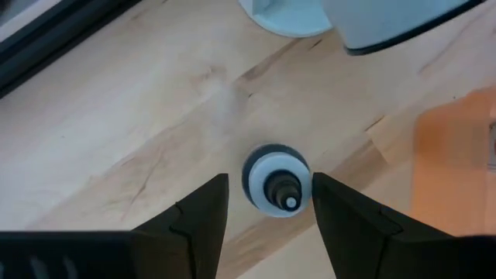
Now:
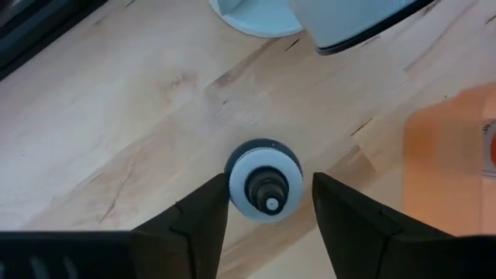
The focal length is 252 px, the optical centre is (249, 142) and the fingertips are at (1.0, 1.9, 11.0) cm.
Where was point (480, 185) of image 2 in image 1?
[485, 177]
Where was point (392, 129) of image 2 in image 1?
[404, 125]
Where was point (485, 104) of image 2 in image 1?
[492, 104]
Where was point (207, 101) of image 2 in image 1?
[234, 93]
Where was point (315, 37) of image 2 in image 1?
[345, 39]
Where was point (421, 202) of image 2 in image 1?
[429, 193]
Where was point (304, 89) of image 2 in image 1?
[325, 86]
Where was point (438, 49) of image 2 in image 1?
[449, 54]
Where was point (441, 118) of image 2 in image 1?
[451, 117]
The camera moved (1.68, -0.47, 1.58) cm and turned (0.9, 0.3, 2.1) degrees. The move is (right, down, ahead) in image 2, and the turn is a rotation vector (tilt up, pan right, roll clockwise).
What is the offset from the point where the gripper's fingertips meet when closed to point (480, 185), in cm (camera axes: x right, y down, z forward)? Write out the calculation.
In image 1: (485, 177)
Lens distortion: small
Corrected for the turn = (485, 177) rotated by (-0.9, -0.3, -2.1) degrees = (484, 172)
Parallax in y = 172 - 185 = -13 px
Pixels from centre = 172 - 142 = 30 px
Depth = (focal length · move down - pixels from centre · move ahead) / parallax = (252 · (-0.47) - 30 · 1.58) / (-13) = (-118.44 - 47.4) / (-13) = -165.84 / (-13) = 12.8 cm
Right of the camera ≈ 11.9 cm
Down from the camera ≈ 2.2 cm
Offset = (right, down, depth) - fingertips = (11.9, 2.2, 12.8) - (1.0, 1.9, 11.0) = (10.9, 0.3, 1.8) cm
Between the fingers? no
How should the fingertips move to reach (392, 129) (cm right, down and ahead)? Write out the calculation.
In image 1: (404, 125)
Lens distortion: small
Corrected for the turn = (404, 125) rotated by (-0.9, -0.3, -2.1) degrees = (401, 123)
Parallax in x = 401 - 392 = 9 px, too small to triangulate
Depth ≈ 18.7 cm
Right of the camera = (x - centre x) · depth / focal length = (392 - 249) · 18.7 / 252 = 10.6 cm
Down from the camera = (y - centre y) · depth / focal length = (129 - 142) · 18.7 / 252 = -1.0 cm
Offset = (right, down, depth) - fingertips = (10.6, -1.0, 18.7) - (1.0, 1.9, 11.0) = (9.6, -2.9, 7.7) cm
Between the fingers? no
